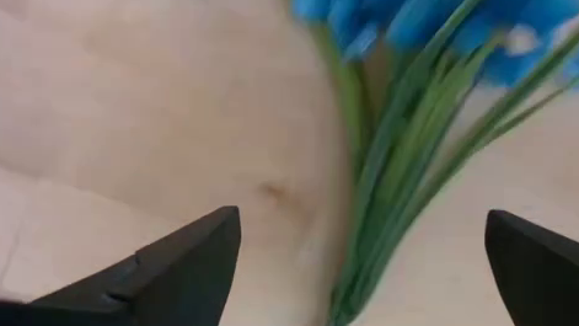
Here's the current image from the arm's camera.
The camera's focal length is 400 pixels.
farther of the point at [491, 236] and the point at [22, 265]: The point at [22, 265].
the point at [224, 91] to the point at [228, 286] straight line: 75 mm.
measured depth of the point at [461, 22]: 130 mm.
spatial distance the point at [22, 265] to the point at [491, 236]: 163 mm.
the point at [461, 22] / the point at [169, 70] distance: 103 mm.
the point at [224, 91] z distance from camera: 147 mm.
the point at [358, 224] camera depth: 162 mm.
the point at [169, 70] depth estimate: 143 mm.
